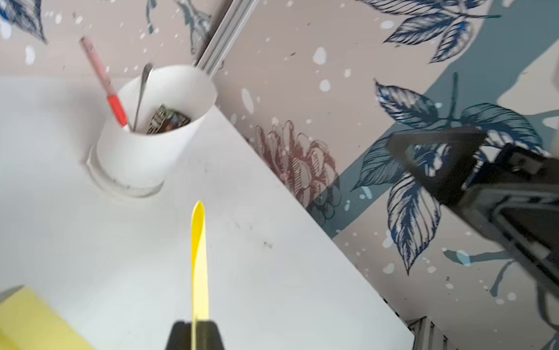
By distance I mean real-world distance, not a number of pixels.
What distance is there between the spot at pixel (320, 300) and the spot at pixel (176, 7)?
620 millimetres

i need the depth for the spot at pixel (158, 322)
367 millimetres

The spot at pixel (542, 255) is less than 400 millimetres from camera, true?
yes

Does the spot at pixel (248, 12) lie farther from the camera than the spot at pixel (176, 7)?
yes

